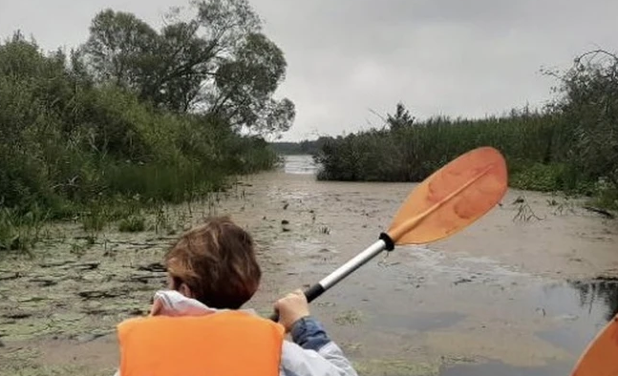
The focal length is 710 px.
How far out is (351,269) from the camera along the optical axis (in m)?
2.74

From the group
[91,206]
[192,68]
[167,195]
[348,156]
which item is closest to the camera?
[91,206]

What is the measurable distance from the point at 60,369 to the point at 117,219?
197 inches

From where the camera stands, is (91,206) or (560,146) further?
(560,146)

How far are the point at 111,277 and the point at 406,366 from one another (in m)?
2.62

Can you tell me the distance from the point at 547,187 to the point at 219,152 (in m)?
8.70

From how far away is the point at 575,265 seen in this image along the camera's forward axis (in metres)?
5.72

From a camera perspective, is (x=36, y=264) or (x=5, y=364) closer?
(x=5, y=364)

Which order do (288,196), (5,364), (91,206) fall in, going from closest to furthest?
(5,364), (91,206), (288,196)

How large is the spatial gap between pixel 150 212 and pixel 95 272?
12.3ft

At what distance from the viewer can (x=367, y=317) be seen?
165 inches

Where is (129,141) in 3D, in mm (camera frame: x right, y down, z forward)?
(-3140, -810, 12301)

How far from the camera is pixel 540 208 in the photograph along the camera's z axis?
10.2 metres

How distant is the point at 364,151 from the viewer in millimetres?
18830

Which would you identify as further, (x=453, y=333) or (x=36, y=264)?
(x=36, y=264)

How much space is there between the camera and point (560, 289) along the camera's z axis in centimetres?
490

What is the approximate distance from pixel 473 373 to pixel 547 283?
211 cm

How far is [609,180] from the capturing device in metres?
10.4

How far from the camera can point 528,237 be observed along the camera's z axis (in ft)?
23.9

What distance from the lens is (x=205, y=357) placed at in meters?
1.51

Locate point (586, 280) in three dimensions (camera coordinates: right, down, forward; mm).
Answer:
(1999, 664, 5189)

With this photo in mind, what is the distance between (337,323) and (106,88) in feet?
33.1

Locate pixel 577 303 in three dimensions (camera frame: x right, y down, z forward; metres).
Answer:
(1.67, 0.72, 4.48)
